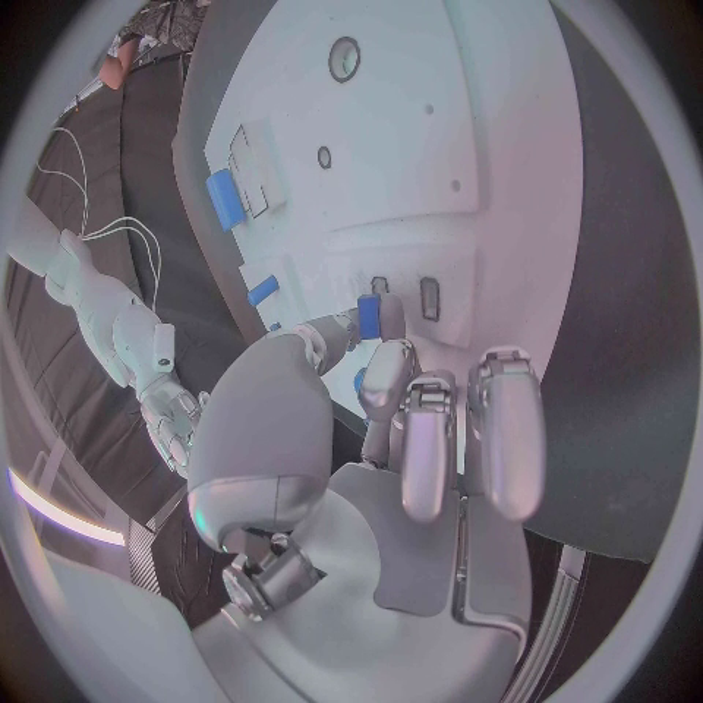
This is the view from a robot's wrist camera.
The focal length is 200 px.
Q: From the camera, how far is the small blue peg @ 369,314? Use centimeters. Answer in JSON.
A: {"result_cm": 12}
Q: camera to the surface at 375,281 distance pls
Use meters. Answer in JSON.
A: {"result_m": 0.14}
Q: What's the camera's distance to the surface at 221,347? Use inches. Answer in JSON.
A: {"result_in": 39}
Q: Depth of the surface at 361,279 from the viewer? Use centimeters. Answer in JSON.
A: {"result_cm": 15}
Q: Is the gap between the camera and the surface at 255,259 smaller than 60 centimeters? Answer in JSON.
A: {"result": true}
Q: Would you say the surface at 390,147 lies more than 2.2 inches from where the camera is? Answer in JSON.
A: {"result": true}
